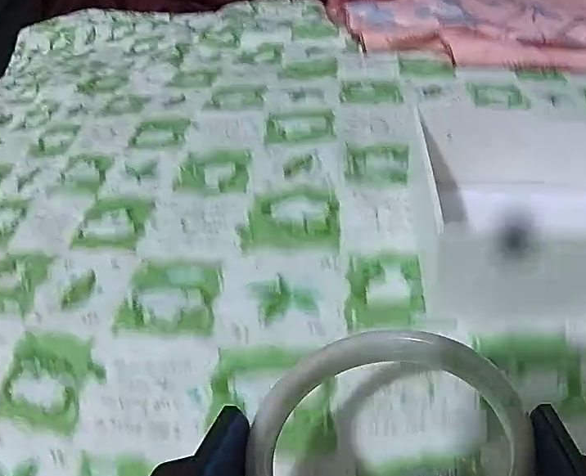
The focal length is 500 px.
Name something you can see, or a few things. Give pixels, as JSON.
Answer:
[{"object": "pale jade bangle", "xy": [389, 462]}]

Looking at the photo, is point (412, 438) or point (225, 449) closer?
point (225, 449)

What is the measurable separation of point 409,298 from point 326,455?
0.246 ft

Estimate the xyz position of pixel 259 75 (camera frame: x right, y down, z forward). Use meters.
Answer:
(-0.029, -0.128, 0.385)

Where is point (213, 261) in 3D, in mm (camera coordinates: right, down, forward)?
(-36, 10, 223)

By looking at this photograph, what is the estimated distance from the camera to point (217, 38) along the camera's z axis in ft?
1.518

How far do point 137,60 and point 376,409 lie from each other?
1.372 feet

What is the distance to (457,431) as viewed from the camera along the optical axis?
149 mm

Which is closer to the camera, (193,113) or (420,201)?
(420,201)

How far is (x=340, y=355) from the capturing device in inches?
5.19

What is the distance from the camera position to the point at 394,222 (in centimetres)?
23.4

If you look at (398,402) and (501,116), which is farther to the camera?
(501,116)

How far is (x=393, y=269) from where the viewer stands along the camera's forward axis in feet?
0.687

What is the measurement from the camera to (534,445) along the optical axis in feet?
0.334

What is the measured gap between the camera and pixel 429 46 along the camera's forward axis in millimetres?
394

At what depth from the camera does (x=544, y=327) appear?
177mm

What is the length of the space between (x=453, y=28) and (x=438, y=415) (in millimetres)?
357

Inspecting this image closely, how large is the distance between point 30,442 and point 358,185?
194 mm
